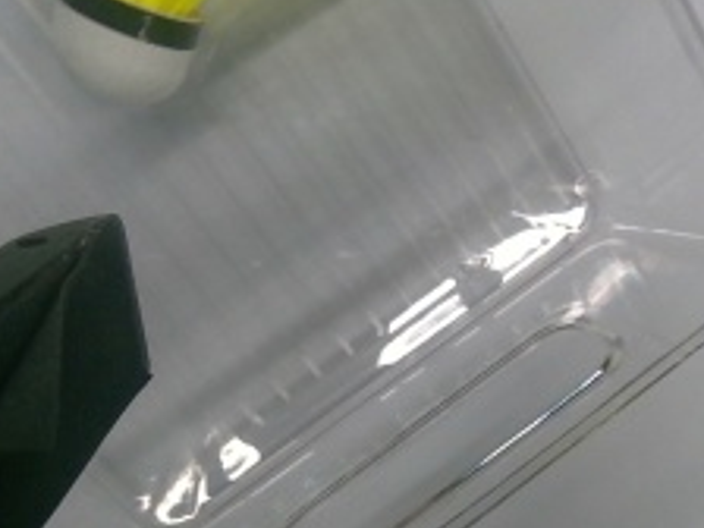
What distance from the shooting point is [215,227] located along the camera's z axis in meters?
0.178

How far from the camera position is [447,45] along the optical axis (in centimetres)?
17.7

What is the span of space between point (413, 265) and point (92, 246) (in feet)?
0.365

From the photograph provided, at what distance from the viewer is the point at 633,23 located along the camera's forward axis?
181mm

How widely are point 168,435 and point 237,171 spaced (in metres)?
0.071

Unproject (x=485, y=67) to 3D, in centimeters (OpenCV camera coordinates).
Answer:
(3.6, -5.2, 17.9)

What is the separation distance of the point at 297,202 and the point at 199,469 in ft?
0.249

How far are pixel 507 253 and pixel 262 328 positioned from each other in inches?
2.74

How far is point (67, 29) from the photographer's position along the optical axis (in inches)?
5.55

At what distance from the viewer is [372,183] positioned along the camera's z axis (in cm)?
18.0

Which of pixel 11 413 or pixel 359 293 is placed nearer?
pixel 11 413

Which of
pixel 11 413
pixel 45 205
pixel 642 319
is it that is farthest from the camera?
pixel 642 319

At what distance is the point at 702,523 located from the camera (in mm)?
210

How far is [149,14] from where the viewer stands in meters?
0.138

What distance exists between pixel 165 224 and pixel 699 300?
15.5 cm

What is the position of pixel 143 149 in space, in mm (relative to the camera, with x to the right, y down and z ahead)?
(-49, -27, 173)

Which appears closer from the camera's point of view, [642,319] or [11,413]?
[11,413]

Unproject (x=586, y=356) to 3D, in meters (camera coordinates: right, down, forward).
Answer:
(0.070, 0.028, 0.196)

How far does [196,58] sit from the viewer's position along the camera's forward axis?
0.561 ft

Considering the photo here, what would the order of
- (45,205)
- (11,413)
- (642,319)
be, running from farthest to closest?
(642,319) → (45,205) → (11,413)

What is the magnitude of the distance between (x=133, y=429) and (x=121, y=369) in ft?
0.333

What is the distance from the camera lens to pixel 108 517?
0.187 metres
